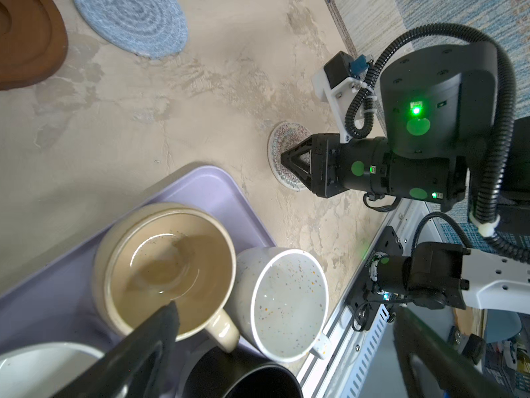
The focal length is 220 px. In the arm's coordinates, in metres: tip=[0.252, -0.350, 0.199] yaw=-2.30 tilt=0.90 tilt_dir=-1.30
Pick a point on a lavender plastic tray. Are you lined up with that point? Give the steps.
Lavender plastic tray: at (46, 310)
Where the gripper would land if lowered vertically: (199, 287)
Gap right in the image ≈ -0.103 m
Gap up in the image ≈ -0.014 m
Image right, in the arm's axes = (cos(yaw), sin(yaw)) = (cos(-2.30), sin(-2.30)) = (-0.666, -0.746)
Image up, in the arm's axes = (-sin(yaw), cos(yaw)) = (0.746, -0.666)
Move = gap right · image right + gap up · image up = -0.103 · (-0.666, -0.746) + (-0.014) · (0.746, -0.666) = (0.058, 0.086) m
Goal = tip + move = (0.252, -0.350) + (0.058, 0.086) = (0.310, -0.264) m
Length of the move = √(0.058² + 0.086²) = 0.104 m
Lined up (within 0.02 m)? 0.104 ≥ 0.02, so no
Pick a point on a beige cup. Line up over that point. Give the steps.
Beige cup: at (166, 253)
Where the gripper would land if lowered vertically: (199, 287)
Gap right in the image ≈ -0.023 m
Gap up in the image ≈ 0.028 m
Image right, in the arm's axes = (cos(yaw), sin(yaw)) = (cos(-2.30), sin(-2.30)) = (-0.666, -0.746)
Image up, in the arm's axes = (-sin(yaw), cos(yaw)) = (0.746, -0.666)
Move = gap right · image right + gap up · image up = -0.023 · (-0.666, -0.746) + 0.028 · (0.746, -0.666) = (0.036, -0.001) m
Goal = tip + move = (0.252, -0.350) + (0.036, -0.001) = (0.288, -0.351) m
Length of the move = √(0.036² + (-0.001)²) = 0.036 m
Lined up to begin with (within 0.02 m)? 0.036 ≥ 0.02, so no
